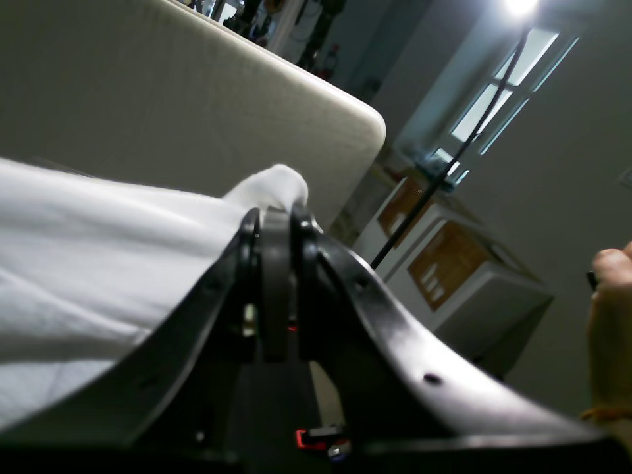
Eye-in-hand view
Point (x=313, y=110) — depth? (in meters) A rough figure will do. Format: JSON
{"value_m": 0.67}
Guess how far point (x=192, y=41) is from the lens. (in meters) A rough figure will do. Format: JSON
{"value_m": 0.58}
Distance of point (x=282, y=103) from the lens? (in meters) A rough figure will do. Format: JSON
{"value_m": 0.65}
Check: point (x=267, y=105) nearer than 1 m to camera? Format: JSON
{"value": true}
